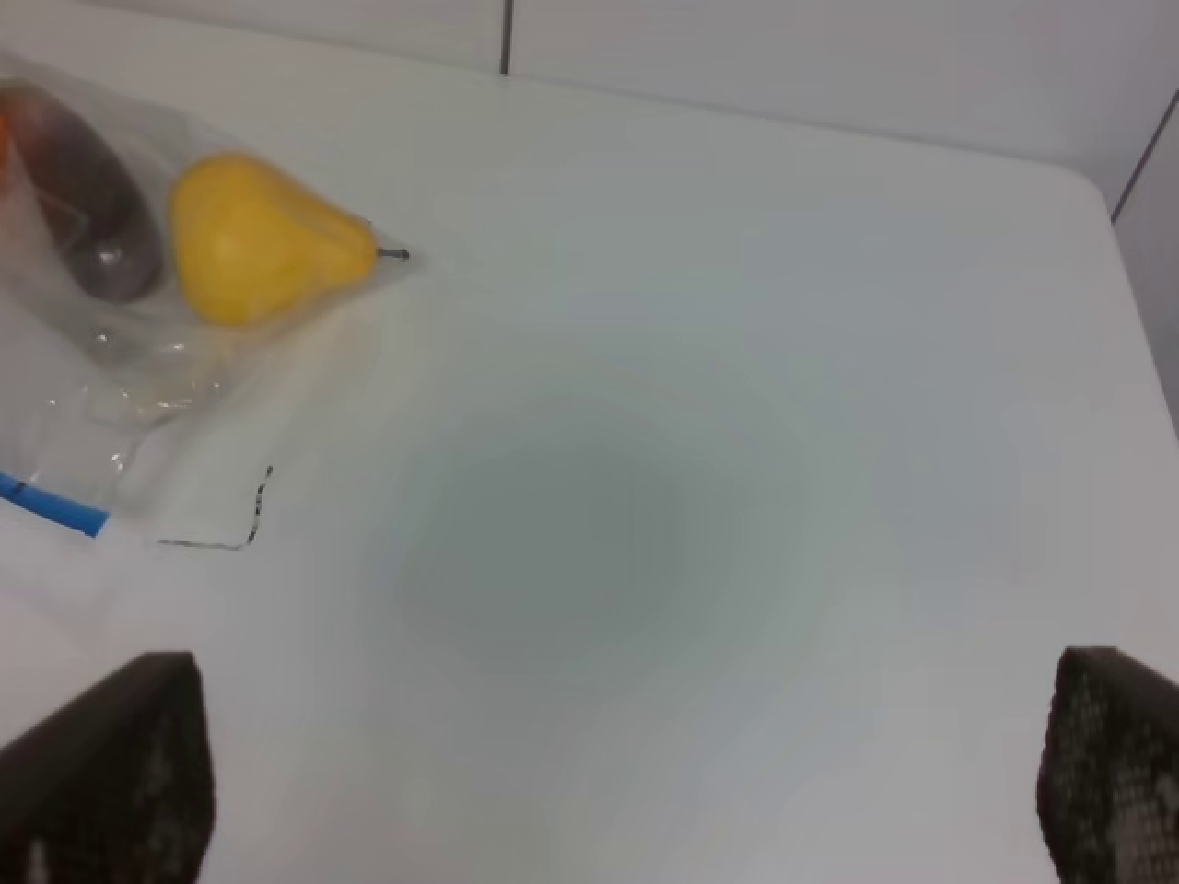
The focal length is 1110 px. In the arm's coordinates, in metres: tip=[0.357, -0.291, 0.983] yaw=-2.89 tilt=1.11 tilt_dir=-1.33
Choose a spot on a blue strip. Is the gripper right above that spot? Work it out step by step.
Blue strip: pixel (87, 520)
Going straight down, the gripper lands: below the image
Gap right in the image ≈ -0.189 m
Gap up in the image ≈ 0.204 m
Image right, in the arm's axes = (cos(yaw), sin(yaw)) = (cos(-2.89), sin(-2.89)) = (-0.969, -0.249)
Image up, in the arm's axes = (-sin(yaw), cos(yaw)) = (0.249, -0.969)
Move = gap right × image right + gap up × image up = -0.189 × (-0.969, -0.249) + 0.204 × (0.249, -0.969) = (0.234, -0.151) m
Goal = tip + move = (0.357, -0.291) + (0.234, -0.151) = (0.591, -0.442) m
Distance to move = √(0.234² + (-0.151)²) = 0.278 m
Lined up (within 0.02 m)? 0.278 ≥ 0.02, so no
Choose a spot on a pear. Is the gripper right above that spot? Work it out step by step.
Pear: pixel (264, 247)
Going straight down, the gripper lands: below the image
Gap right in the image ≈ -0.145 m
Gap up in the image ≈ 0.344 m
Image right, in the arm's axes = (cos(yaw), sin(yaw)) = (cos(-2.89), sin(-2.89)) = (-0.969, -0.249)
Image up, in the arm's axes = (-sin(yaw), cos(yaw)) = (0.249, -0.969)
Move = gap right × image right + gap up × image up = -0.145 × (-0.969, -0.249) + 0.344 × (0.249, -0.969) = (0.226, -0.297) m
Goal = tip + move = (0.357, -0.291) + (0.226, -0.297) = (0.583, -0.588) m
Distance to move = √(0.226² + (-0.297)²) = 0.373 m
Lined up (within 0.02 m)? 0.373 ≥ 0.02, so no
